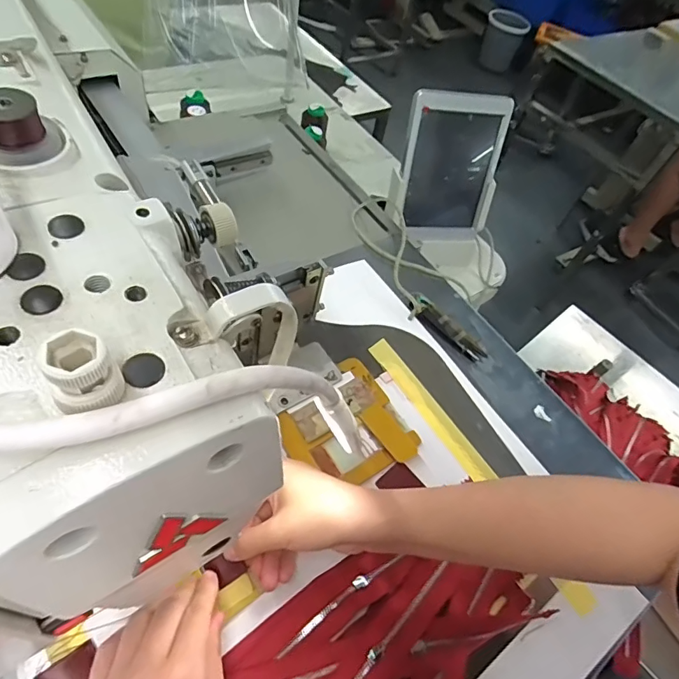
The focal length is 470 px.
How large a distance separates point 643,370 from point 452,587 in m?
0.776

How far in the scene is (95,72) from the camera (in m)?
0.576

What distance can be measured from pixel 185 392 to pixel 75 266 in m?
0.071

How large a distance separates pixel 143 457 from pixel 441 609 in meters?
0.299

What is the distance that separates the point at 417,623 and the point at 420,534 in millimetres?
86

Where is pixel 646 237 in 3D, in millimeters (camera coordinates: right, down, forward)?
(1441, -479, 2206)

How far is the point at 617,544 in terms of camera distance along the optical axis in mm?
297

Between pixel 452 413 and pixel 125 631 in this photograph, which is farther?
pixel 452 413

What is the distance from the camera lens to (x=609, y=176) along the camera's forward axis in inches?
89.62

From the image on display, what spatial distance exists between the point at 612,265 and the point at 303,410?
214.0cm

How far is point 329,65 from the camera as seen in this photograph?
1.729m

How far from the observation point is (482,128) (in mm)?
668

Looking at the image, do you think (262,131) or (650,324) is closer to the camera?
(262,131)

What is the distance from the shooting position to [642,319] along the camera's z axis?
6.406ft

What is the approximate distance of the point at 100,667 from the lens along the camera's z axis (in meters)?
0.266

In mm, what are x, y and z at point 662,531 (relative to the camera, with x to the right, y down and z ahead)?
(200, 119, 291)

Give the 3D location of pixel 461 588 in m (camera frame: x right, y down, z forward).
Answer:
(0.097, 0.198, 0.374)

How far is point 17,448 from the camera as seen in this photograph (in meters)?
0.124

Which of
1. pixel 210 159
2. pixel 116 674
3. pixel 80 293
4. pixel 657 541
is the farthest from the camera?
pixel 210 159

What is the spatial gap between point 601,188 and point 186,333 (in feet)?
8.749

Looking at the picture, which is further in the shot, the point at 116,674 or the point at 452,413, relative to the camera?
the point at 452,413

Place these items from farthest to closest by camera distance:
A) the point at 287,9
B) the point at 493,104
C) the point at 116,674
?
the point at 287,9, the point at 493,104, the point at 116,674

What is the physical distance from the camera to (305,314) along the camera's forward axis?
45.1 cm
